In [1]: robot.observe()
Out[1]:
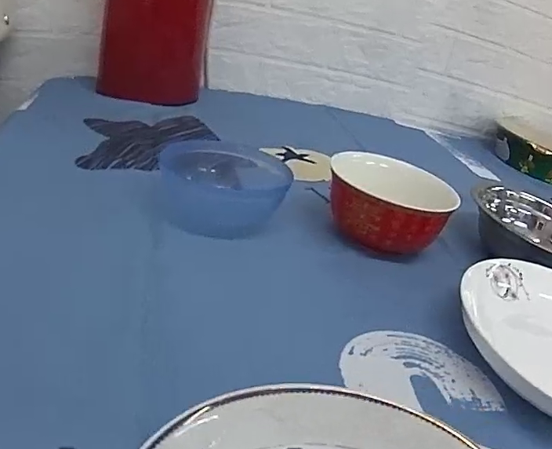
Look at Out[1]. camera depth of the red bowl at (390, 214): 16.5 inches
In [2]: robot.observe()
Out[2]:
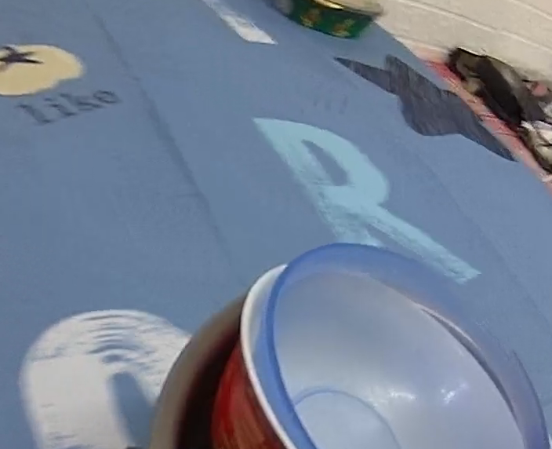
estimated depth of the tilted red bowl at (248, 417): 4.9 inches
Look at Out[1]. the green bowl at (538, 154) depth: 31.8 inches
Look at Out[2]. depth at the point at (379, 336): 7.3 inches
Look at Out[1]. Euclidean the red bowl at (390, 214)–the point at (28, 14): 24.4 inches
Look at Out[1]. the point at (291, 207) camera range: 19.9 inches
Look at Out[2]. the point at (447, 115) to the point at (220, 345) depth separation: 20.9 inches
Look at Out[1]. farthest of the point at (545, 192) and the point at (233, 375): the point at (545, 192)
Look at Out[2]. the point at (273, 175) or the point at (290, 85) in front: the point at (273, 175)
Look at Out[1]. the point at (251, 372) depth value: 11.9 inches
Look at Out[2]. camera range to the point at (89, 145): 16.4 inches
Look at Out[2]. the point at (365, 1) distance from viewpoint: 31.3 inches
